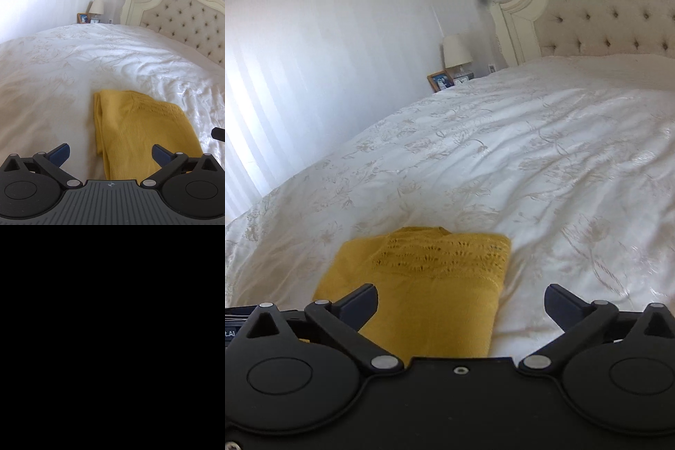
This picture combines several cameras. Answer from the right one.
Operator: Camera-to-bedspread located at (597,173) range (mm)?
Robot: 327mm.
Operator: Say the depth of the surface at (511,16). (in mm)
Robot: Looks like 1146mm.
Operator: Tell me the distance from the viewpoint to the lamp located at (458,52). (in mm)
Robot: Estimated at 1535mm.
